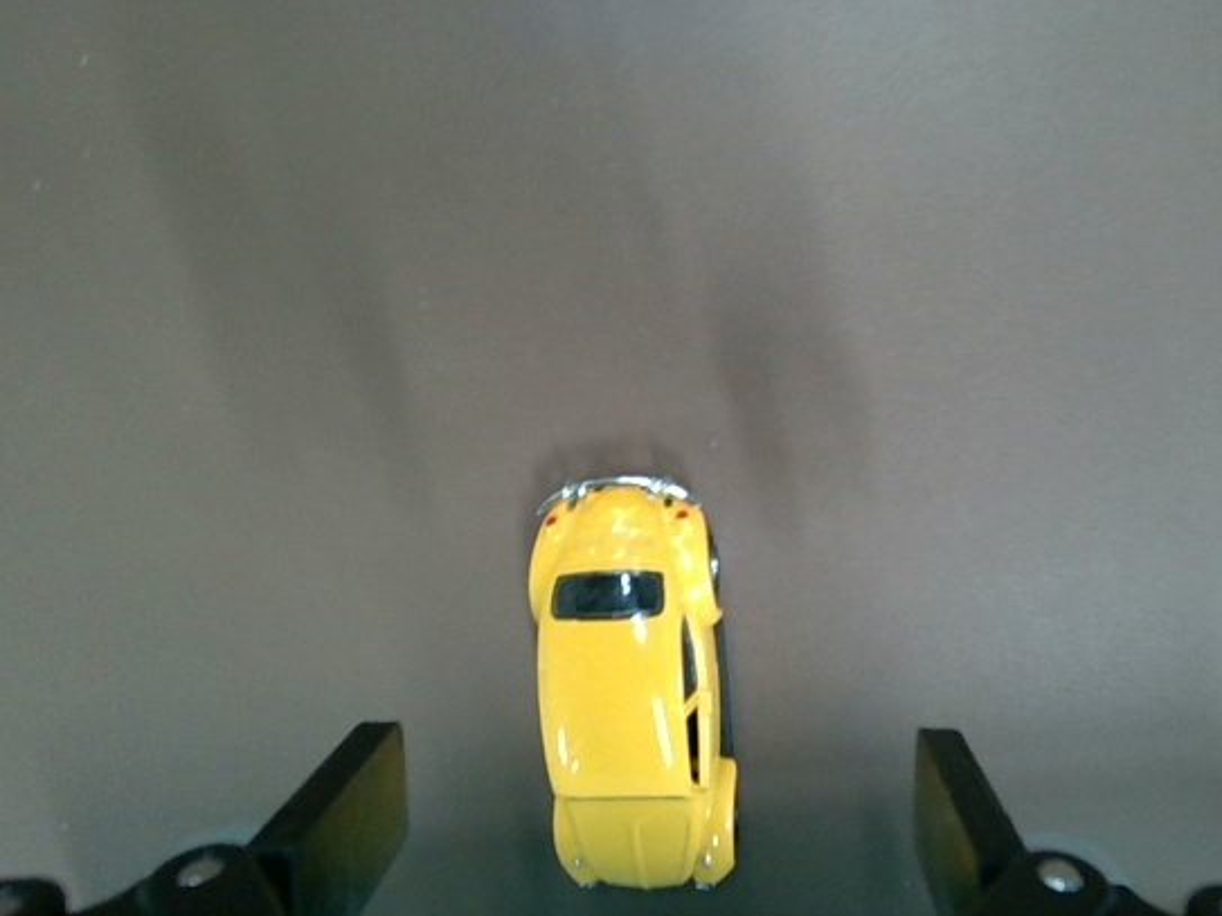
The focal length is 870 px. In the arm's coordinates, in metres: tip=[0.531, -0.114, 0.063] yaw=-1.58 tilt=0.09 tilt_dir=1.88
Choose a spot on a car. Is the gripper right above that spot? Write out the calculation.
Car: pixel (633, 728)
Spot straight below the gripper: (694, 654)
Error right in the image ≈ -0.014 m
Error up in the image ≈ -0.014 m
Image right, in the arm's axes = (cos(yaw), sin(yaw)) = (cos(-1.58), sin(-1.58)) = (-0.009, -1.000)
Image up, in the arm's axes = (-sin(yaw), cos(yaw)) = (1.000, -0.009)
Move = error right × image right + error up × image up = -0.014 × (-0.009, -1.000) + (-0.014) × (1.000, -0.009) = (-0.014, 0.014) m
Goal = tip + move = (0.531, -0.114) + (-0.014, 0.014) = (0.517, -0.100) m
Length of the move = √((-0.014)² + 0.014²) = 0.01980 m
Lined up (within 0.02 m)? 0.01980 < 0.02, so yes
